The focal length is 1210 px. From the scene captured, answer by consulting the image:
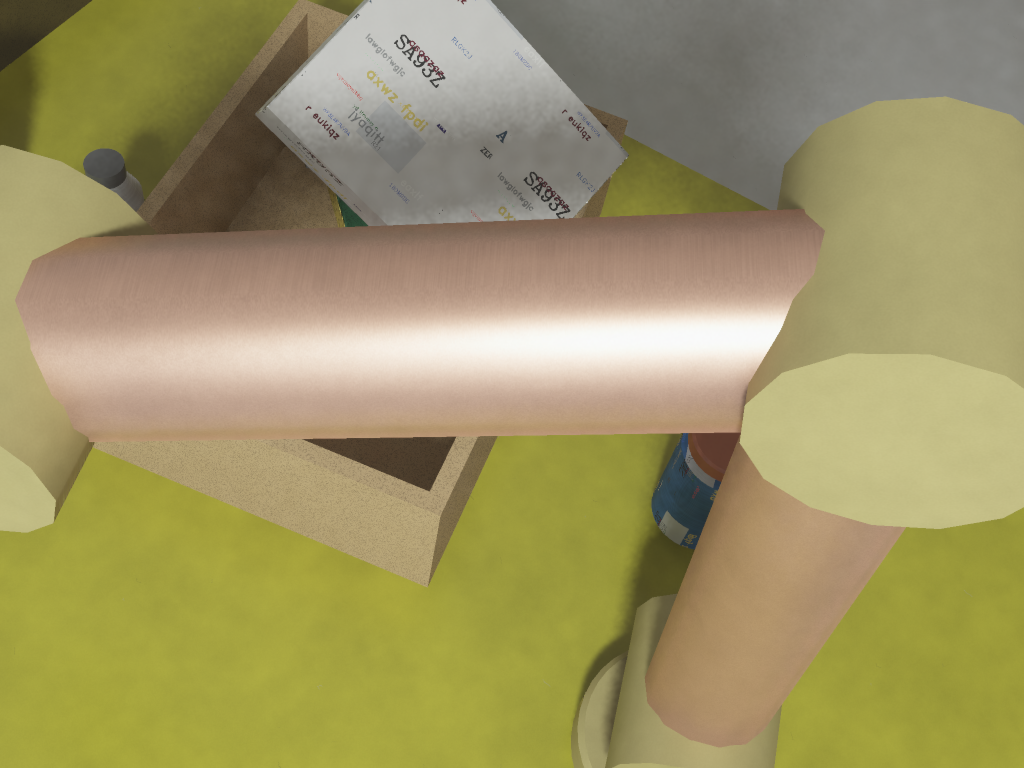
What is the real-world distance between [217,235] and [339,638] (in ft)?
1.586

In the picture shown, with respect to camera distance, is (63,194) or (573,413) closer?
(573,413)

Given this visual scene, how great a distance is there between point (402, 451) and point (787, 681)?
40.6 centimetres

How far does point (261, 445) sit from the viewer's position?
805 mm

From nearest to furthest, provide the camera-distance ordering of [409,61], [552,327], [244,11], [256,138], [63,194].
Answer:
[552,327]
[63,194]
[409,61]
[256,138]
[244,11]

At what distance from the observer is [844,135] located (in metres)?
0.418

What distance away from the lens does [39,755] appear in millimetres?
792

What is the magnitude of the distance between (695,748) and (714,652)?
4.86 inches

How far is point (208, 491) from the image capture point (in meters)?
0.899

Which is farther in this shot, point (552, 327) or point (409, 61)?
point (409, 61)

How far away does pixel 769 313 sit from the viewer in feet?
1.275

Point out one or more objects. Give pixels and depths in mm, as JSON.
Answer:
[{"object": "box", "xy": [441, 119], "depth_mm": 866}]

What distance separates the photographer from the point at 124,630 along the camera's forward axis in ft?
2.767

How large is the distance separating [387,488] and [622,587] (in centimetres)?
21.8

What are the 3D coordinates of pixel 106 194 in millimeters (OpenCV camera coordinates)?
(-155, -72, 461)

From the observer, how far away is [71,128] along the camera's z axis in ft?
3.536

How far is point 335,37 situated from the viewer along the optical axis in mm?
834

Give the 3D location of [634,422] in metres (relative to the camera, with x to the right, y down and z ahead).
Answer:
(0.042, 0.013, 0.416)
